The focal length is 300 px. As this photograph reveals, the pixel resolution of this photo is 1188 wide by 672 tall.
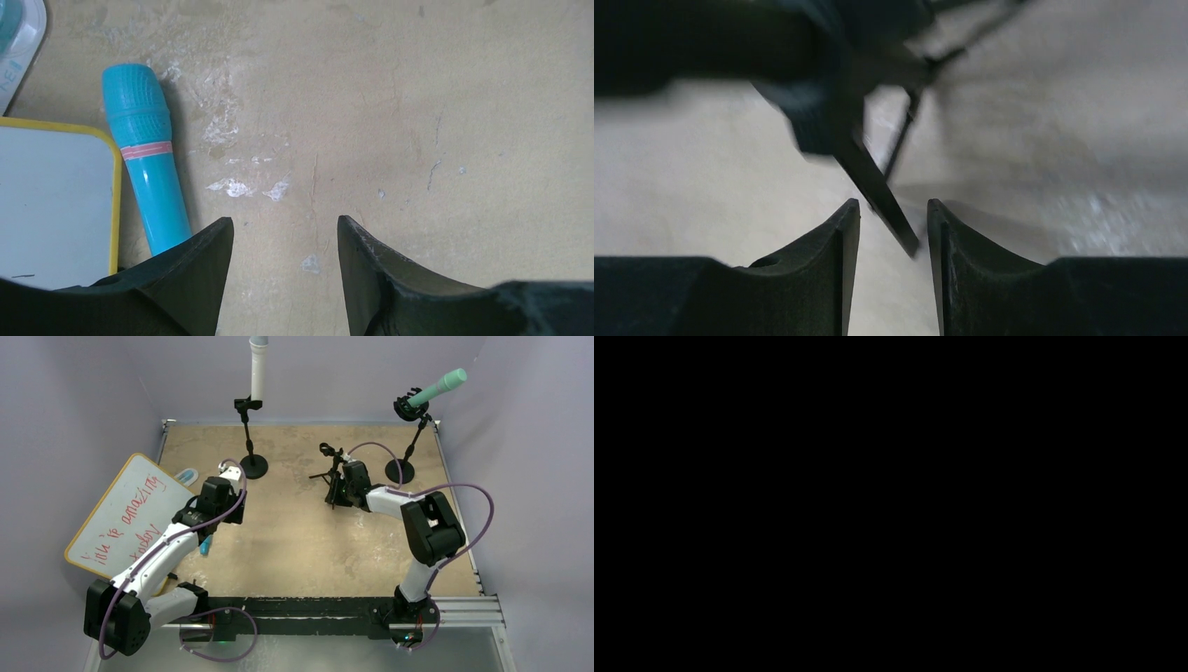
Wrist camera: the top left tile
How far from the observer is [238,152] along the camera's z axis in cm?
25.9

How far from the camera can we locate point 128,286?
6.5 centimetres

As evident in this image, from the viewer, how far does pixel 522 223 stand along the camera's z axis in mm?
254

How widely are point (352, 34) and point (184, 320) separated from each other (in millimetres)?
243

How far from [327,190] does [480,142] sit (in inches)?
5.32

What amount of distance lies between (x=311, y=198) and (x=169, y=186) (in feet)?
0.375

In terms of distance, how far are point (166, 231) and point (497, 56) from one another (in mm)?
305

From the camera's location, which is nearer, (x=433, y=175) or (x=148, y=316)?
(x=148, y=316)

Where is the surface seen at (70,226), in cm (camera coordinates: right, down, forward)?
(-16.6, 4.0, 21.5)

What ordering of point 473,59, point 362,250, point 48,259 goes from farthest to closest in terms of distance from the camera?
point 473,59 → point 48,259 → point 362,250

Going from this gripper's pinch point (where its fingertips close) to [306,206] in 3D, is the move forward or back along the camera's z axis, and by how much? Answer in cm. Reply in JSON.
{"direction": "forward", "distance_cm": 11.1}

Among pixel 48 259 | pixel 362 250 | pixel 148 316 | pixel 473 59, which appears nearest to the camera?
pixel 148 316

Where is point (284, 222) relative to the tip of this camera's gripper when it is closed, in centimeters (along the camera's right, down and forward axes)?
(-0.7, 1.9, 11.2)

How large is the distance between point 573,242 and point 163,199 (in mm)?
340

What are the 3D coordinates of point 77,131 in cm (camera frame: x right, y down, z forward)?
(-16.1, -2.8, 21.4)

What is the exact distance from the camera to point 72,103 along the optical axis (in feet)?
0.856

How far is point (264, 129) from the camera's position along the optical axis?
0.844 ft

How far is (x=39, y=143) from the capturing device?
0.649 ft

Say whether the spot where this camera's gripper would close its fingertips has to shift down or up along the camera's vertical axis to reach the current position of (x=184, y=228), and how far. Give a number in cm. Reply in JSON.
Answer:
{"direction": "down", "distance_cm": 2.2}

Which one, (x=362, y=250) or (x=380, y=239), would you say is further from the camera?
(x=380, y=239)

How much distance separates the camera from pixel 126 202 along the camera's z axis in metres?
0.262

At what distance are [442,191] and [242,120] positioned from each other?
18.0 cm

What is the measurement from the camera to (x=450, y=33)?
0.250m

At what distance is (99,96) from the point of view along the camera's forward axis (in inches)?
10.24

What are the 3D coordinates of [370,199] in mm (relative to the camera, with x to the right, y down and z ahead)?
(59, 24, 257)

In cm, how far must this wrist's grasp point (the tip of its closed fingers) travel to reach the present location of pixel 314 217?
11.3

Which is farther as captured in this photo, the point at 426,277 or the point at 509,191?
the point at 509,191
